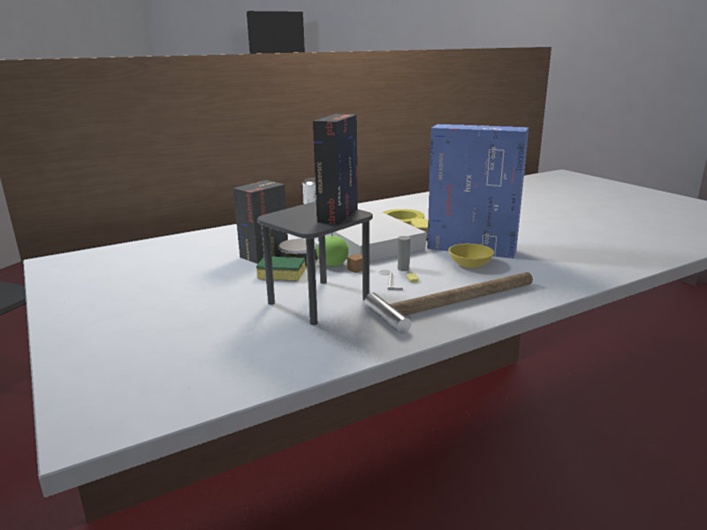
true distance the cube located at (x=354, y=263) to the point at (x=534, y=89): 122.2 centimetres
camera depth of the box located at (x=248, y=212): 114.4 centimetres
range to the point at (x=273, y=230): 118.7 centimetres
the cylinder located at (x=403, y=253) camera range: 111.3 centimetres
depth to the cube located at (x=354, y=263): 111.5 centimetres
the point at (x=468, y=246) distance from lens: 118.5 centimetres
